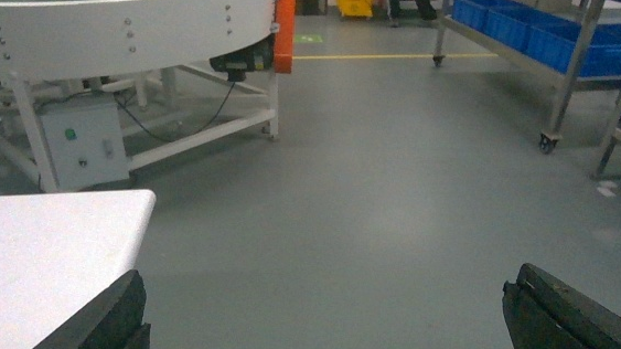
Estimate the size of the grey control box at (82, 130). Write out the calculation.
True size ≈ 33.2 cm
Edge pixels: (75, 97), (94, 183)
Apparent size = √((94 - 75)² + (183 - 97)²) = 88 px
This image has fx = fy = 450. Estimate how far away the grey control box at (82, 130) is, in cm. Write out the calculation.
Distance = focal length × true size / apparent size = 450 × 33.2 / 88 = 169.8 cm
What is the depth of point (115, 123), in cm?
166.1
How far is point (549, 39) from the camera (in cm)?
232.8
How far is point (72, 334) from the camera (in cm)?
7.7
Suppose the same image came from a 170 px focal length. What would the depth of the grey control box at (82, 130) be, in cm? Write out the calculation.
Distance = focal length × true size / apparent size = 170 × 33.2 / 88 = 64.1 cm
